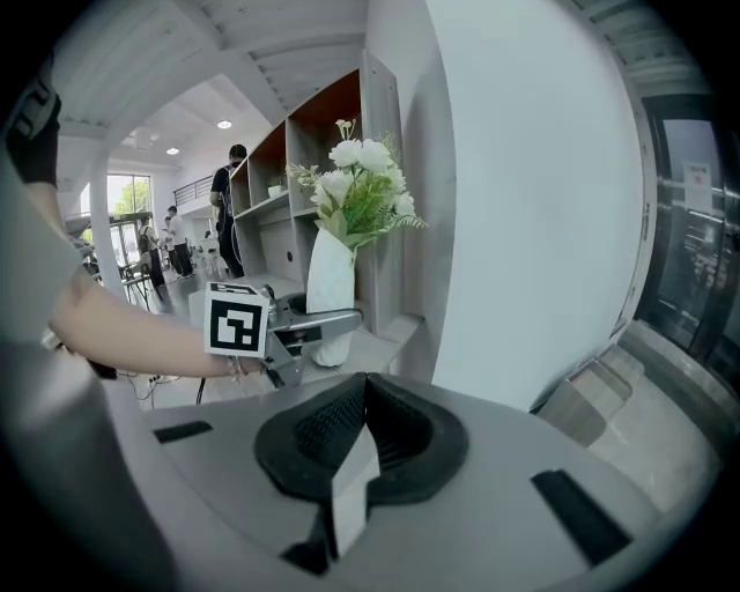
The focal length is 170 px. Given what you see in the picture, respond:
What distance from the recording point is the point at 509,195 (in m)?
0.216

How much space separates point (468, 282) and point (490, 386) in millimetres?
270

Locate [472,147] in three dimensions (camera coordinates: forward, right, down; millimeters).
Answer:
(211, 163, -234)

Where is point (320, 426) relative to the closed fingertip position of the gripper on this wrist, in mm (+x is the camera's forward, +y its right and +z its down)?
(-43, -15, 6)

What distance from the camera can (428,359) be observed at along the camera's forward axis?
459 millimetres

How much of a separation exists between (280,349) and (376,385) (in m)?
0.131

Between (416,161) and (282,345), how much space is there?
1.404 feet

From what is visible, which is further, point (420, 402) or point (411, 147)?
point (411, 147)

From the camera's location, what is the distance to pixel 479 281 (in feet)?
0.931

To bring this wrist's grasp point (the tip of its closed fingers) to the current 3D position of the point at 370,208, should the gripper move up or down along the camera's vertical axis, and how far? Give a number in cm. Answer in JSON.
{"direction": "up", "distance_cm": 15.8}

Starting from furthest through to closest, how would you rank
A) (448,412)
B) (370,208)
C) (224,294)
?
1. (370,208)
2. (224,294)
3. (448,412)

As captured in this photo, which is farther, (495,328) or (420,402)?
(495,328)

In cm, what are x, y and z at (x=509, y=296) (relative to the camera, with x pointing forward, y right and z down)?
(26.6, 24.6, 0.9)

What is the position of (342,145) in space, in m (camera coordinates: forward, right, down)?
(0.161, -0.033, -0.165)

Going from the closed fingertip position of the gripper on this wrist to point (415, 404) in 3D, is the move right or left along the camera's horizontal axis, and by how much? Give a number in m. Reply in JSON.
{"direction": "right", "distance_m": 0.027}

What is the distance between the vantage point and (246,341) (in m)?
0.150

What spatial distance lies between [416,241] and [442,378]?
346 mm

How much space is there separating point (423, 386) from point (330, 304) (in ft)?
0.541

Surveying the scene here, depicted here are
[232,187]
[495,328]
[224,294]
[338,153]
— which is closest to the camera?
[224,294]

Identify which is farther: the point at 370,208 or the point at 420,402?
the point at 370,208

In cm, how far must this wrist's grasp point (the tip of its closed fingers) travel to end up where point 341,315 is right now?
10.9

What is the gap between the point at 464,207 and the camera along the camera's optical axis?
0.827 feet

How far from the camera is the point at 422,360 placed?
0.474m

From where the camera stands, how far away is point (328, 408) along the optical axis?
6.9 cm

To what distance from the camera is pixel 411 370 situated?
51.4 cm

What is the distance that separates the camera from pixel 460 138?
0.208 m

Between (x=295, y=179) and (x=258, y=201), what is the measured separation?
300 mm
